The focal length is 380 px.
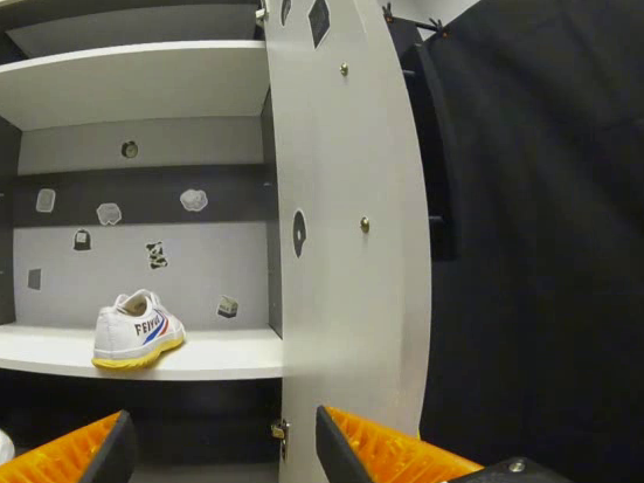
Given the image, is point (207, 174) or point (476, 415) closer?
point (207, 174)

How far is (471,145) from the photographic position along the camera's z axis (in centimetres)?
102.9

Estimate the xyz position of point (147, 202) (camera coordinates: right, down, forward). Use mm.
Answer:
(-311, -80, 618)

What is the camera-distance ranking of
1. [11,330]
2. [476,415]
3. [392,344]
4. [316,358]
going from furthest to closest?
[476,415]
[11,330]
[316,358]
[392,344]

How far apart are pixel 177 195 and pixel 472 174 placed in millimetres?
820

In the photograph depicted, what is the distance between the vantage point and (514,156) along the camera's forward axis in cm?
90.4

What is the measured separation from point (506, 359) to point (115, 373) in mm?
928

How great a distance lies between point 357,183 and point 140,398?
62.5cm

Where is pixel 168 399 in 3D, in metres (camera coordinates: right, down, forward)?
(-0.262, 0.334, 0.588)

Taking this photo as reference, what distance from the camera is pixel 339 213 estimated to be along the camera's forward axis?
0.22m

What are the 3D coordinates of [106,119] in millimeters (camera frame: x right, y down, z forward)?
(-391, -267, 585)

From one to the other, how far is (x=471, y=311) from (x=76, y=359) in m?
0.96

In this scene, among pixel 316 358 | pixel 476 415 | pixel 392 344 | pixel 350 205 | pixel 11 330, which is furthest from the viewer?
pixel 476 415

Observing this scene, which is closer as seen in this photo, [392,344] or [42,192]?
[392,344]

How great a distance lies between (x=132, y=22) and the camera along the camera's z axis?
0.49 meters

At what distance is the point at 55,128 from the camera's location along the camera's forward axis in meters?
0.57

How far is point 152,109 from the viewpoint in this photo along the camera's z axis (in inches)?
22.69

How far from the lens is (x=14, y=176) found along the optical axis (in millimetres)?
532

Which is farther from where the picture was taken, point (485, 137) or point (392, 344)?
point (485, 137)

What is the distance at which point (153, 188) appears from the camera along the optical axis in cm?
62.2

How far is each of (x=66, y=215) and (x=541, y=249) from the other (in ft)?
3.52

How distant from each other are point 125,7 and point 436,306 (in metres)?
1.05

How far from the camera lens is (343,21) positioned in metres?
0.18
